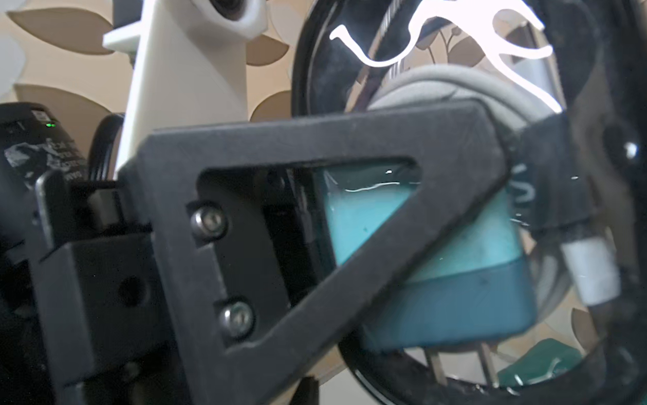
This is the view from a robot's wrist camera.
Between the surface at column 265, row 157 and the surface at column 352, row 278, the distance is three centimetres.
Looking through the camera, the surface at column 30, row 46 is about forty-five centimetres away.
The distance of the surface at column 179, row 82 from the surface at column 275, row 385 is about ten centimetres.
